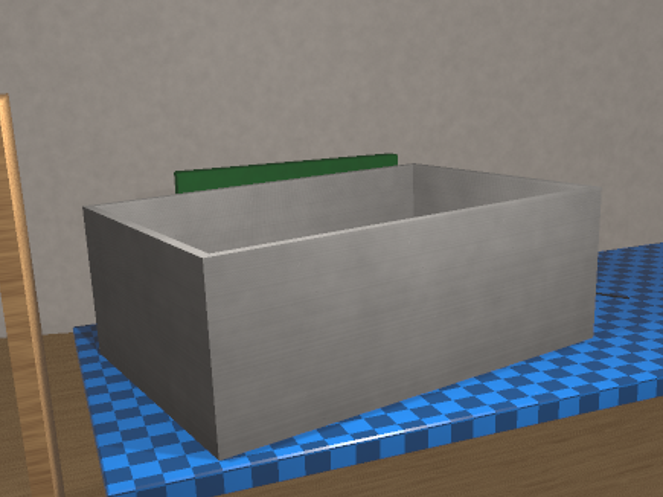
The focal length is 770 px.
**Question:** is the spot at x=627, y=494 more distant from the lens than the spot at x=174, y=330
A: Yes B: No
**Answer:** A: Yes

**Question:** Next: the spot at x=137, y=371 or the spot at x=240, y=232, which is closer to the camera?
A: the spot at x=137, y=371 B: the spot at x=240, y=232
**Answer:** A: the spot at x=137, y=371

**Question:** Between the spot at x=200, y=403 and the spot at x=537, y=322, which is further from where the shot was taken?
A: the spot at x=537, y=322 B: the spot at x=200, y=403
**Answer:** A: the spot at x=537, y=322

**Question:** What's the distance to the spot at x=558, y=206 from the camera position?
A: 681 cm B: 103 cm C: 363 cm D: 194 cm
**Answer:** B: 103 cm

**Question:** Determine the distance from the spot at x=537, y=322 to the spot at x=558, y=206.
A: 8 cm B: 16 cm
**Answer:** B: 16 cm

